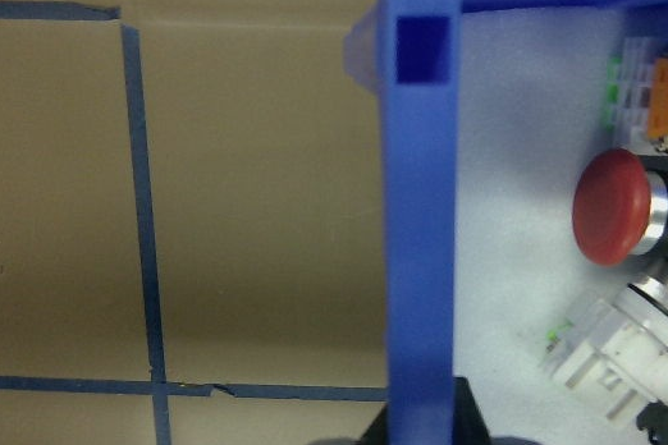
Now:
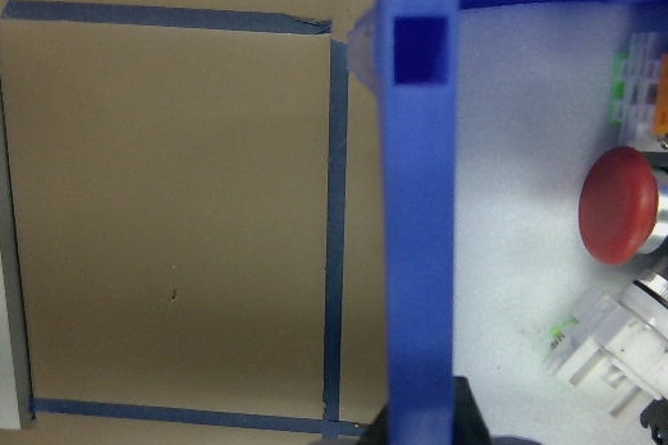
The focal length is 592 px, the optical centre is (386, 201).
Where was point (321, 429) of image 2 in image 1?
[151, 391]
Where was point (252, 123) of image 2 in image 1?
[56, 106]
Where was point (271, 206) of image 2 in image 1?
[82, 183]
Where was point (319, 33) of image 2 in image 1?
[109, 20]
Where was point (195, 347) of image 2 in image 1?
[25, 319]
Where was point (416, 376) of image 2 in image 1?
moved
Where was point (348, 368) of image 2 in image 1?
[170, 333]
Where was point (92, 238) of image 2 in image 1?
out of view
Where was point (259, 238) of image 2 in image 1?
[73, 214]
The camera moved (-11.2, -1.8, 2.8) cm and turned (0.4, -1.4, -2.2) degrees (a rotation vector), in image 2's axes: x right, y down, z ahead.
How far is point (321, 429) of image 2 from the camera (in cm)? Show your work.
Same point in image 1: (151, 391)
Lens distortion: small
Without the rotation = (151, 391) rotated by (-0.4, 1.4, 2.2) degrees = (160, 385)
Parallax in x = 160 - 321 = -161 px
Pixels from centre = 160 - 386 = -226 px
Depth = (focal length * move right - pixels from centre * move ahead) / parallax = (592 * (-11.2) - (-226) * 2.8) / (-161) = (-6630.4 - (-632.8)) / (-161) = -5997.6 / (-161) = 37.3 cm
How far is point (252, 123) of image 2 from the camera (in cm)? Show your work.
Same point in image 1: (56, 106)
Lens distortion: small
Without the rotation = (56, 106) rotated by (-0.4, 1.4, 2.2) degrees = (79, 99)
Parallax in x = 79 - 252 = -173 px
Pixels from centre = 79 - 386 = -307 px
Depth = (focal length * move right - pixels from centre * move ahead) / parallax = (592 * (-11.2) - (-307) * 2.8) / (-173) = (-6630.4 - (-859.6)) / (-173) = -5770.8 / (-173) = 33.4 cm
